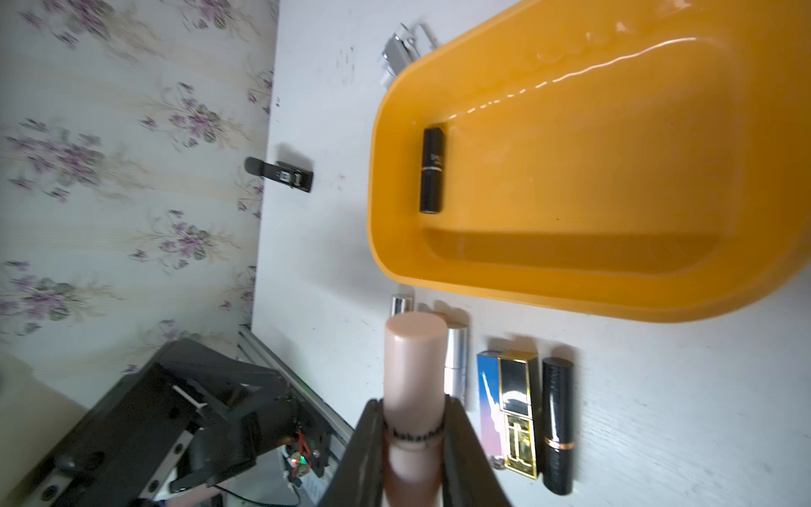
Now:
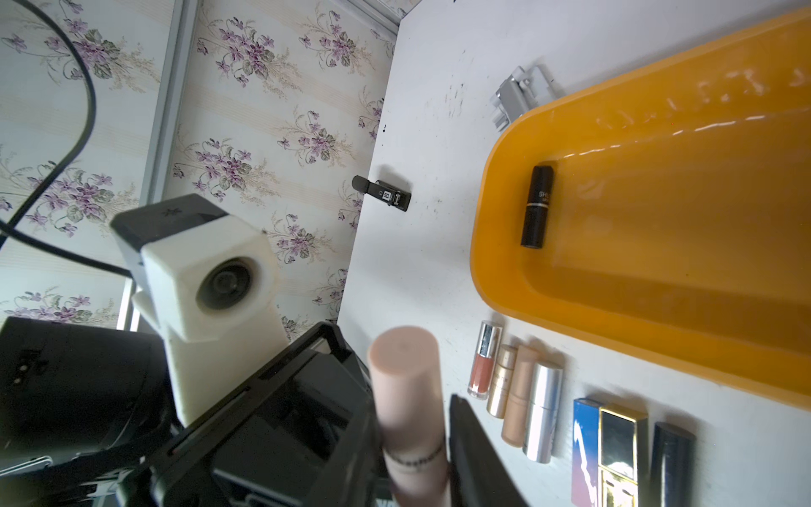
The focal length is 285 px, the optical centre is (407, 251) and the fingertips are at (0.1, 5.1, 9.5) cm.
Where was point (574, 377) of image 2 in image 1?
[476, 332]
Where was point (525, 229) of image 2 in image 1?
[422, 195]
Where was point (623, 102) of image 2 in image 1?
[492, 52]
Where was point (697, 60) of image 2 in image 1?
[552, 1]
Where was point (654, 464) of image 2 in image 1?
[544, 396]
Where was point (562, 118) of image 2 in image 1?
[442, 75]
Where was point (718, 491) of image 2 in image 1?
[591, 406]
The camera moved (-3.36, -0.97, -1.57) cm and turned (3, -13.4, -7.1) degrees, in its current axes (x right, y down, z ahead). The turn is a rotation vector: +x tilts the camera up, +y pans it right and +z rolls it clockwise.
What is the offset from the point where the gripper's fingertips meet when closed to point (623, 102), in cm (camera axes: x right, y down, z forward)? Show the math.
Same point in image 1: (492, 52)
Lens distortion: small, but non-square pixels can throw off triangulation
Estimated depth ≈ 19.9 cm
Right of the camera ≈ 15.1 cm
Down from the camera ≈ -9.8 cm
From the fingertips = (right, down, depth) − fingertips = (15.1, -9.8, 19.9) − (0.1, 5.1, 9.5) = (15.0, -14.9, 10.4) cm
Is that point where the fingertips would close? no
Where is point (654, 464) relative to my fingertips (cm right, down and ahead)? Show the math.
Same point in image 1: (544, 396)
Lens distortion: small
Corrected for the turn = (544, 396) rotated by (-3, 13.4, 7.1) degrees = (620, 464)
Parallax in x = 620 − 654 = -34 px
Pixels from centre = 620 − 407 = 213 px
Depth = (focal length × move right − pixels from centre × move ahead) / parallax = (285 × (-3.36) − 213 × (-1.57)) / (-34) = (-957.6 − (-334.41)) / (-34) = -623.19 / (-34) = 18.3 cm
Right of the camera ≈ 15.9 cm
Down from the camera ≈ 12.8 cm
From the fingertips = (right, down, depth) − fingertips = (15.9, 12.8, 18.3) − (0.1, 5.1, 9.5) = (15.8, 7.7, 8.8) cm
Is that point where the fingertips would close? no
